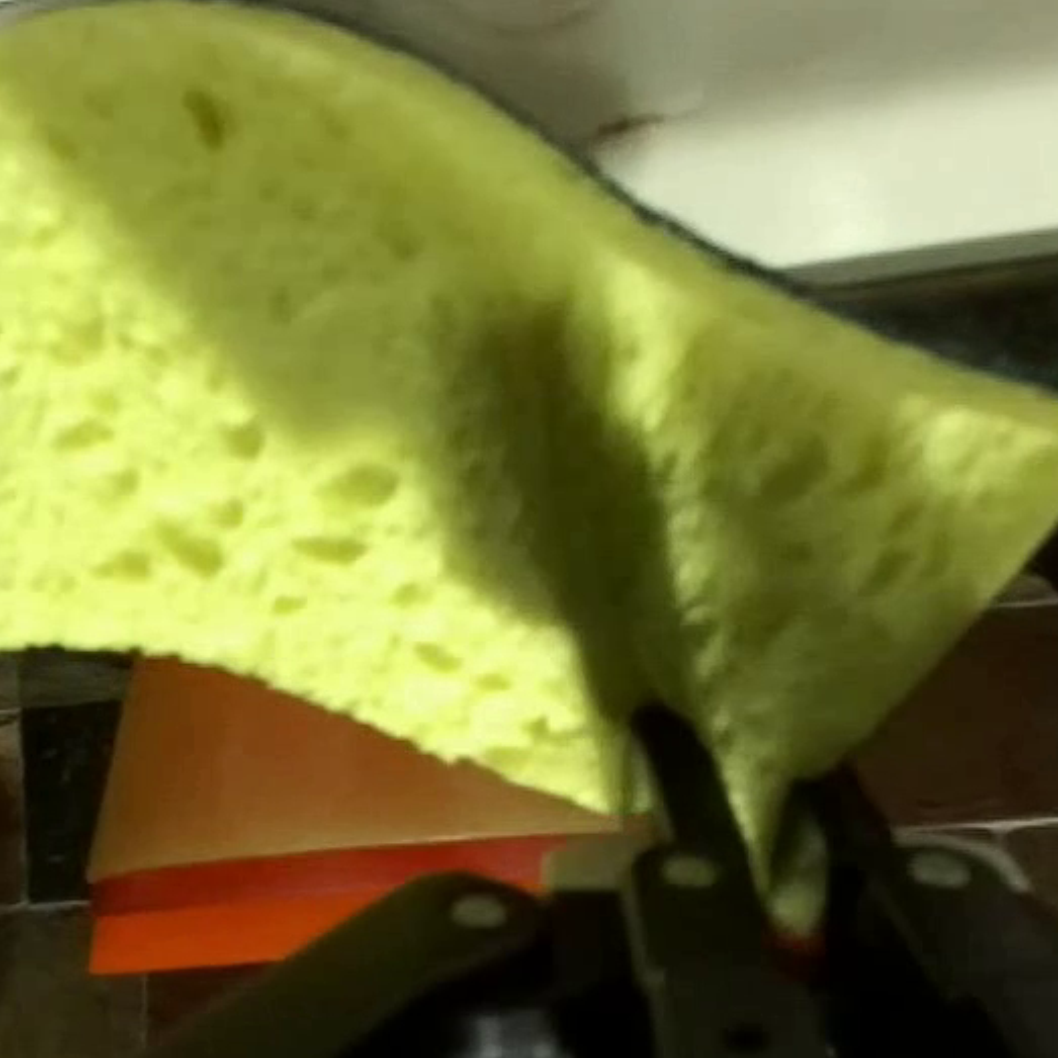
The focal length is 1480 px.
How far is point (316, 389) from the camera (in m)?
0.15
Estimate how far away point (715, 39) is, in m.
0.20
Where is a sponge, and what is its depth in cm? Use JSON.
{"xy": [423, 452], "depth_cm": 15.2}
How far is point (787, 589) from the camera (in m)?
0.14
